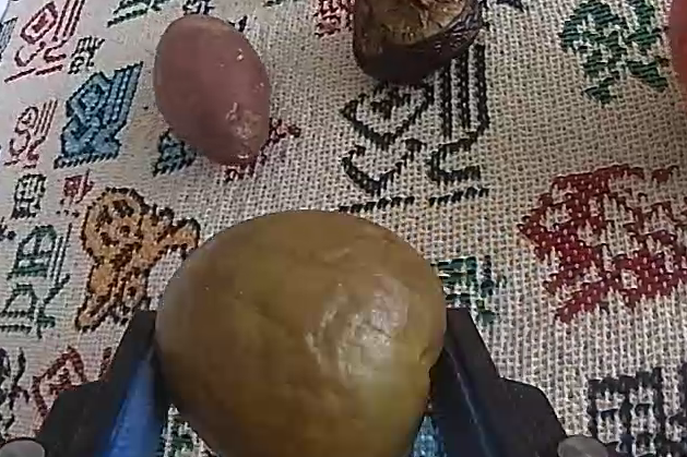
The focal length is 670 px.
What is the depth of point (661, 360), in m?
0.14
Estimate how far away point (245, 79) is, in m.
0.21
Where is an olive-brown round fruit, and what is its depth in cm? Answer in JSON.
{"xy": [300, 332], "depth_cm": 9.6}
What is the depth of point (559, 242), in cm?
16.7
